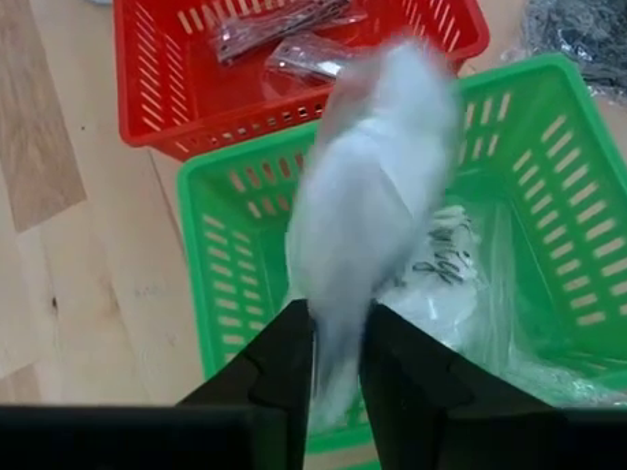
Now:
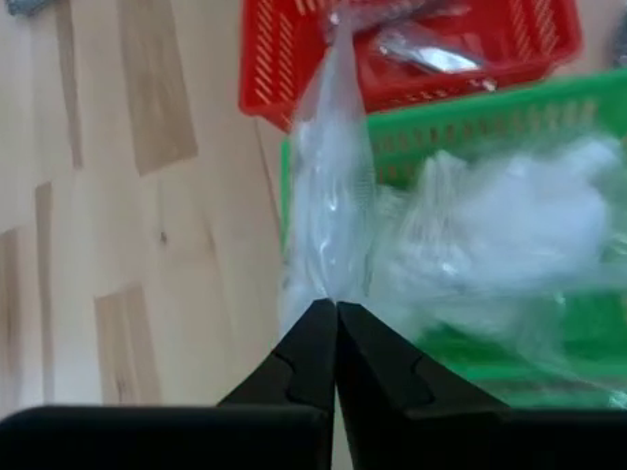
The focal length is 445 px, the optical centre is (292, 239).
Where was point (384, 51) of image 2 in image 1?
[282, 65]
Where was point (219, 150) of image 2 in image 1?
[111, 193]
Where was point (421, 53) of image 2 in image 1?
[321, 64]
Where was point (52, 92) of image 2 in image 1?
out of view
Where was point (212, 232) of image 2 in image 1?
[113, 289]
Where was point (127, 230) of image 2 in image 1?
[7, 300]
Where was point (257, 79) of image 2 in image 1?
[144, 106]
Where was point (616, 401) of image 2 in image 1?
hidden
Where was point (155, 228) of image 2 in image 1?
[42, 293]
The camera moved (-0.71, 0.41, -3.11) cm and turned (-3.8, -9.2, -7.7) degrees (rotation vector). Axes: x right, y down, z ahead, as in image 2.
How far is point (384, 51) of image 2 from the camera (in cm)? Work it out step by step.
Same point in image 1: (282, 65)
Lens distortion: small
Without the rotation = (282, 65) rotated by (3.8, 9.2, 7.7) degrees = (381, 33)
Disparity in y = 33 − 51 = -18 px
Pixels from centre = 33 − 239 = -206 px
Depth = (focal length × move down − pixels from centre × move ahead) ÷ disparity = (445 × 0.41 − (-206) × (-3.11)) ÷ (-18) = (182.45 − 640.66) ÷ (-18) = -458.21 ÷ (-18) = 25.5 cm
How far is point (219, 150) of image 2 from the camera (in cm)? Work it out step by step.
Same point in image 1: (111, 193)
Lens distortion: small
Without the rotation = (111, 193) rotated by (3.8, 9.2, 7.7) degrees = (197, 148)
Disparity in x = 197 − 219 = -22 px
Pixels from centre = 197 − 292 = -95 px
Depth = (focal length × move right − pixels from centre × move ahead) ÷ disparity = (445 × (-0.71) − (-95) × (-3.11)) ÷ (-22) = (-315.95 − 295.45) ÷ (-22) = -611.4 ÷ (-22) = 27.8 cm
